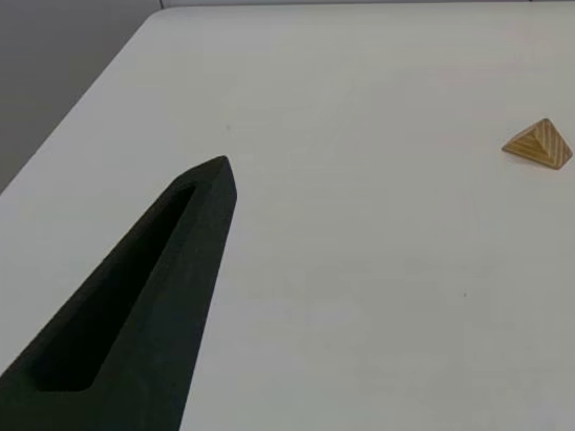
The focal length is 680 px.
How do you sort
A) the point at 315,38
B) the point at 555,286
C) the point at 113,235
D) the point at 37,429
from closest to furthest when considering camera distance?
the point at 37,429 < the point at 555,286 < the point at 113,235 < the point at 315,38

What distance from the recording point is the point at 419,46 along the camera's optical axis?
0.62m

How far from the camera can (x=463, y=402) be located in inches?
12.80

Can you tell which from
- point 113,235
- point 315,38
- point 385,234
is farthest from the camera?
point 315,38

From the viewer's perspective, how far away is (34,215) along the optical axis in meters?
0.50

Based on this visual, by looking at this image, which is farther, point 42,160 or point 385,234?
point 42,160

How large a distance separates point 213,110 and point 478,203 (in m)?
0.24

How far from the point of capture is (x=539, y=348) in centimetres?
34.0

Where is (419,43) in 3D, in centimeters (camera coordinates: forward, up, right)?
(62.7, 16.3, 12.4)

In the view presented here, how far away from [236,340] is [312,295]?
4.9cm

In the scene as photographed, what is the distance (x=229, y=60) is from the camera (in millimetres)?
644

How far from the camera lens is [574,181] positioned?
0.44m

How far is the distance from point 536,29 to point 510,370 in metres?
0.41

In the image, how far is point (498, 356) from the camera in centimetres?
34.2

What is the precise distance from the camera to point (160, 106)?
0.59 m

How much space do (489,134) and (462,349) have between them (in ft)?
0.68

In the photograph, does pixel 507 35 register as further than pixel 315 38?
No

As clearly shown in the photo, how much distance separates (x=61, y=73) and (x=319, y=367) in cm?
62.2

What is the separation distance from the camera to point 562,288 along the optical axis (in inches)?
14.46

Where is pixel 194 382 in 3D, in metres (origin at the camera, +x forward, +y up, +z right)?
(0.362, -0.084, -0.044)

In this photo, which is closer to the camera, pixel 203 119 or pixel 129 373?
pixel 129 373

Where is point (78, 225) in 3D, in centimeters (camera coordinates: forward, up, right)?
(48.3, -0.7, -13.1)

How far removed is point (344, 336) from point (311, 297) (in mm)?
37
